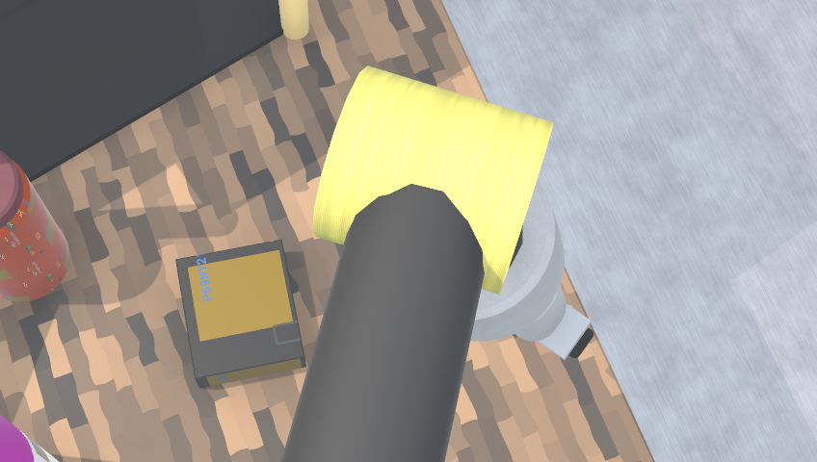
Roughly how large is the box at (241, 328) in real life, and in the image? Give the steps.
Real size ~ 8.8 cm
Opposite edges: (226, 249), (251, 377)
Size in the image = sqrt((251 - 226)**2 + (377 - 249)**2) = 130 px
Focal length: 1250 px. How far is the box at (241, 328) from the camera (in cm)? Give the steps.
Depth = focal length * real size / size in the image = 1250 * 8.8 / 130 = 84.6 cm
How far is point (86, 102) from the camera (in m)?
0.896
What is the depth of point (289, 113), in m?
0.907
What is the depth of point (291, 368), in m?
0.835
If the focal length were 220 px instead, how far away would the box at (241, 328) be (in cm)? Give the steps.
Depth = focal length * real size / size in the image = 220 * 8.8 / 130 = 14.9 cm
